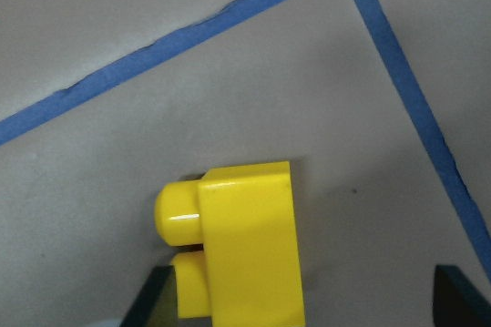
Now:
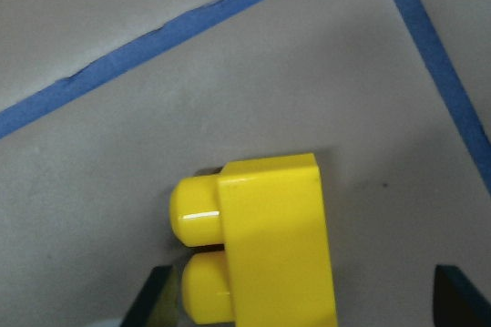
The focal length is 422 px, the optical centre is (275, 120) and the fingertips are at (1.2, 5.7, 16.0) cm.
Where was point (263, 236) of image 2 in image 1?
[239, 236]
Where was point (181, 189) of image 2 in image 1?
[166, 193]
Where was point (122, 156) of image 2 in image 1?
[113, 162]
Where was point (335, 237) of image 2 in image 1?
[307, 239]
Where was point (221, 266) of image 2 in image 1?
[200, 264]
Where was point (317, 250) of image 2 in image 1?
[287, 250]
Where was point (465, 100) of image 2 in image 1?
[428, 114]
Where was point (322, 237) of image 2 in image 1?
[292, 237]
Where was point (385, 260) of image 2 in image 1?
[354, 261]
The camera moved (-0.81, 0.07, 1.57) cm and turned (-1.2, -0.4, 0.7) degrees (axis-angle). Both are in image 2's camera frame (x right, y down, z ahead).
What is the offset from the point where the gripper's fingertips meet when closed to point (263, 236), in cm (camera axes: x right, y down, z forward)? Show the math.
In image 1: (239, 236)
Lens distortion: small, but the shift is too small to rely on once the turn is undone
Estimated depth ≈ 15.1 cm
Right of the camera = (x - centre x) · depth / focal length = (263 - 275) · 15.1 / 422 = -0.4 cm
Down from the camera = (y - centre y) · depth / focal length = (236 - 120) · 15.1 / 422 = 4.2 cm
From the fingertips = (right, down, depth) - fingertips = (-0.4, 4.2, 15.1) - (1.2, 5.7, 16.0) = (-1.6, -1.5, -0.9) cm
Between the fingers? maybe
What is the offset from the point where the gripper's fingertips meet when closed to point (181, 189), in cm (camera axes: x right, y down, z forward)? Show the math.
In image 1: (166, 193)
Lens distortion: small
With the camera's turn undone = (166, 193) rotated by (1.2, 0.4, -0.7) degrees = (170, 185)
Disparity in x = 170 - 181 = -11 px
Pixels from centre = 170 - 275 = -105 px
Depth = (focal length · move right - pixels from centre · move ahead) / disparity = (422 · (-0.81) - (-105) · 1.57) / (-11) = (-341.82 - (-164.85)) / (-11) = -176.97 / (-11) = 16.1 cm
Right of the camera = (x - centre x) · depth / focal length = (181 - 275) · 16.1 / 422 = -3.6 cm
Down from the camera = (y - centre y) · depth / focal length = (189 - 120) · 16.1 / 422 = 2.6 cm
From the fingertips = (right, down, depth) - fingertips = (-3.6, 2.6, 16.1) - (1.2, 5.7, 16.0) = (-4.8, -3.1, 0.1) cm
Between the fingers? no
